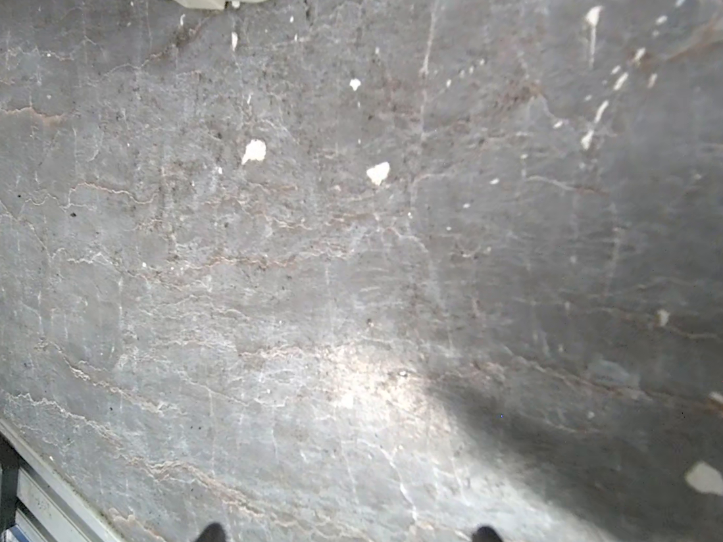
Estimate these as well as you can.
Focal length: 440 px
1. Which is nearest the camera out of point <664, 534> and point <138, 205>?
The nearer one is point <664, 534>.
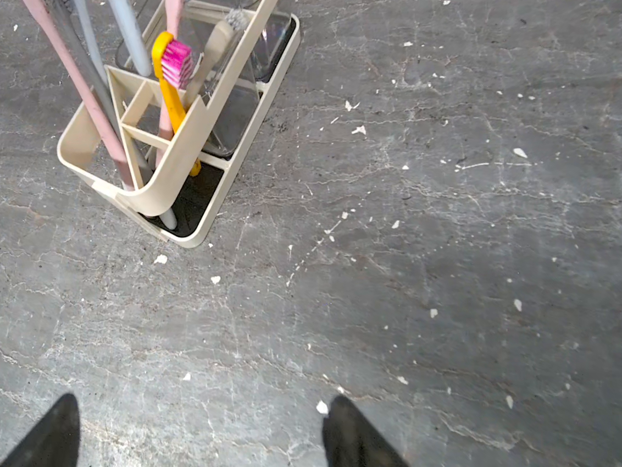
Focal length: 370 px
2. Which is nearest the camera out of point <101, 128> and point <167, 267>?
The nearer one is point <101, 128>.
